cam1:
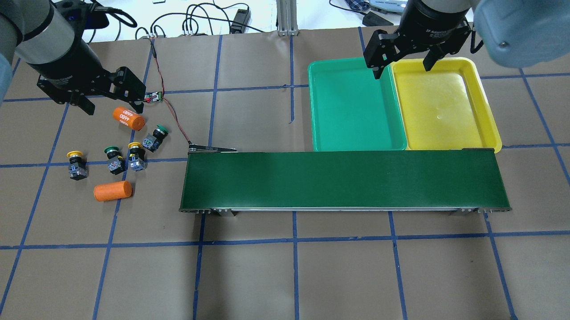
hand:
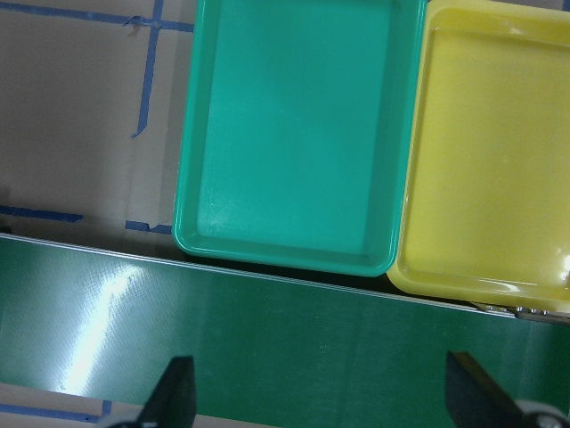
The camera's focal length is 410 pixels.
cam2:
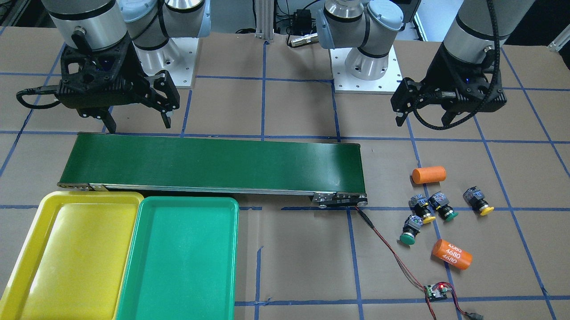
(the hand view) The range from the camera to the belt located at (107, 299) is 16.6in.
